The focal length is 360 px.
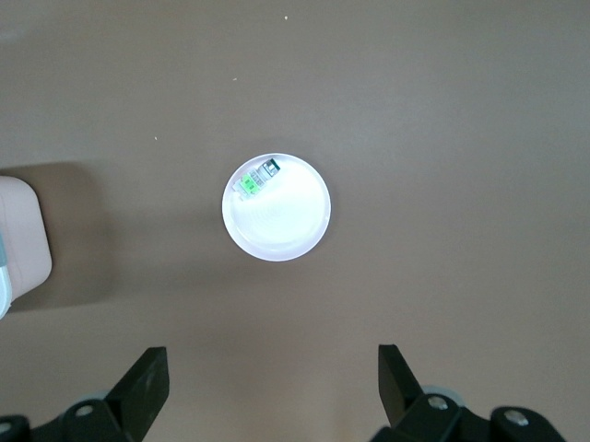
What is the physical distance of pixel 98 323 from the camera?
2.149 ft

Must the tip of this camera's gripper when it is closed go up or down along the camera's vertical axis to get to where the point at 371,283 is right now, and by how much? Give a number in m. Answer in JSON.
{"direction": "down", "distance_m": 0.050}

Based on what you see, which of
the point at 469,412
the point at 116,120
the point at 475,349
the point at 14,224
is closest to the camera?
the point at 469,412

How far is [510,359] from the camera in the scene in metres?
0.665

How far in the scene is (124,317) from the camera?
2.143 feet

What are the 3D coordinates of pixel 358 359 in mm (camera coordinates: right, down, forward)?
(114, 257, 665)

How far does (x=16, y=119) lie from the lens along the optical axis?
60.0 centimetres

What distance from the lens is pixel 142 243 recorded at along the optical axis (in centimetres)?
63.2

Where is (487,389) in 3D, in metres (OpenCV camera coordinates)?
(0.363, 0.320, 0.674)

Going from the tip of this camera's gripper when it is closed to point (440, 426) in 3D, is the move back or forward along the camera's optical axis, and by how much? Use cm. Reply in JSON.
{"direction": "back", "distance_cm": 7.0}

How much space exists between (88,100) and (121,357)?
46.6 cm

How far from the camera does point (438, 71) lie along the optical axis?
0.588m

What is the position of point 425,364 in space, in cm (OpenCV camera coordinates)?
(24.1, 26.7, 66.6)

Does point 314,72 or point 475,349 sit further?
point 475,349

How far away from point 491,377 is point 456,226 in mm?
302

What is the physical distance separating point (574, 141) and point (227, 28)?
616 millimetres

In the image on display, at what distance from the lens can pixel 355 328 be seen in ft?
2.151

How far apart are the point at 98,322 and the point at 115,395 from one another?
25.01 inches

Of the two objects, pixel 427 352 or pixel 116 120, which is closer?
pixel 116 120

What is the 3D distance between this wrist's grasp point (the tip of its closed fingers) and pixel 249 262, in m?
0.479

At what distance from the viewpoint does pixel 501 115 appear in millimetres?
598

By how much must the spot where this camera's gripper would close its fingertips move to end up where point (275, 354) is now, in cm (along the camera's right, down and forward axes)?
(-3.0, 18.6, 50.0)

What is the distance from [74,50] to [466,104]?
2.162ft

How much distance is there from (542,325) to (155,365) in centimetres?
74.0

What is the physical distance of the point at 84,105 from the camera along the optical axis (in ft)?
1.957

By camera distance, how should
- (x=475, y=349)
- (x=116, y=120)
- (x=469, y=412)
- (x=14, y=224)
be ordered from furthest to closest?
(x=475, y=349) → (x=116, y=120) → (x=14, y=224) → (x=469, y=412)
